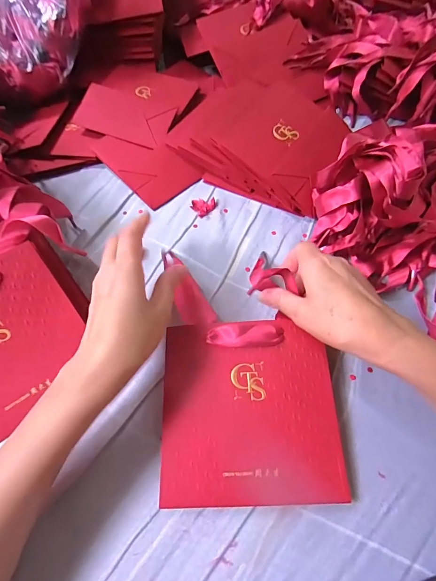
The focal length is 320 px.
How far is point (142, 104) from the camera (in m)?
0.459
